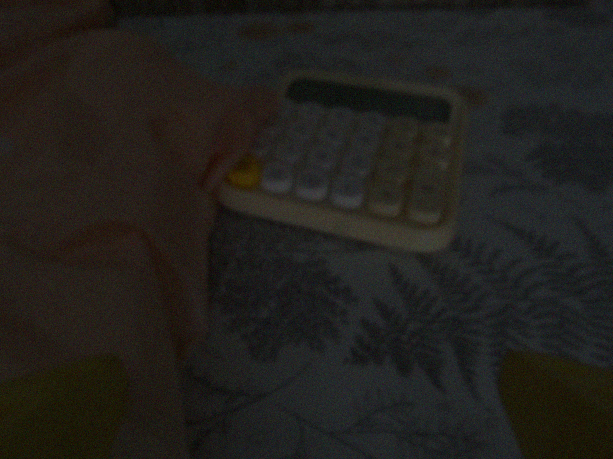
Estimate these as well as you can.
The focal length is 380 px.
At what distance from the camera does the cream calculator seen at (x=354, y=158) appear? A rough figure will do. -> In camera coordinates, the cream calculator seen at (x=354, y=158) has a depth of 19 cm.
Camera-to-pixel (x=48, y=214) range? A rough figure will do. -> The camera is separated from pixel (x=48, y=214) by 15 cm.
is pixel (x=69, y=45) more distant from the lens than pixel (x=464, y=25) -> nope
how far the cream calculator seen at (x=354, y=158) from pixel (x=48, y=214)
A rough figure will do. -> Taking depth into account, the cream calculator seen at (x=354, y=158) and pixel (x=48, y=214) are 14 cm apart.
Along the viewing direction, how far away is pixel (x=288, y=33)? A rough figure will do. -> In this image, the depth of pixel (x=288, y=33) is roughly 35 cm.
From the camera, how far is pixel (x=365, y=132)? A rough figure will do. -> Pixel (x=365, y=132) lies at roughly 21 cm from the camera.
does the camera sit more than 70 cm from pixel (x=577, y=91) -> nope
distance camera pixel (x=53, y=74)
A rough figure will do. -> Relative to the camera, pixel (x=53, y=74) sits at a depth of 26 cm.
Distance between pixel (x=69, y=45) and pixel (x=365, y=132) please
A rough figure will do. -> The distance of pixel (x=69, y=45) from pixel (x=365, y=132) is about 23 cm.
